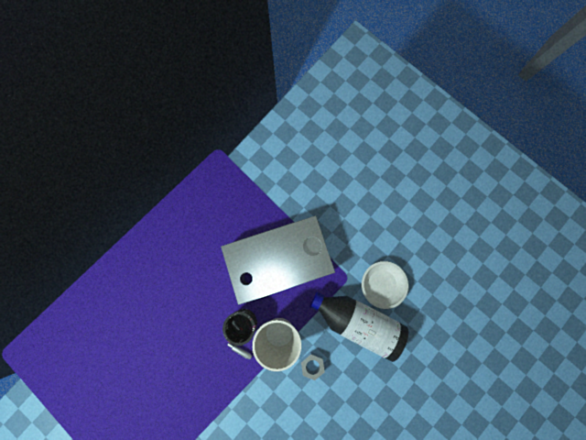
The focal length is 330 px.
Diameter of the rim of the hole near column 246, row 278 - 2.2 centimeters
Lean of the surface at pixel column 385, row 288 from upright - 90 deg
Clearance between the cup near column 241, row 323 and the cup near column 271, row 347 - 0.7 centimeters
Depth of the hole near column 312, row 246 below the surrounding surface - 1.0 centimeters
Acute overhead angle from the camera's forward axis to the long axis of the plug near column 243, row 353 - 60 deg
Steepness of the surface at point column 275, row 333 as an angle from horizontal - 0 deg
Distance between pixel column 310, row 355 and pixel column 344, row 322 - 9.5 centimeters
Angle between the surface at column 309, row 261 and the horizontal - 0 deg
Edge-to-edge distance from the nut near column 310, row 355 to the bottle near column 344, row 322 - 5.4 centimeters
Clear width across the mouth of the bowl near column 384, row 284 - 7.6 centimeters
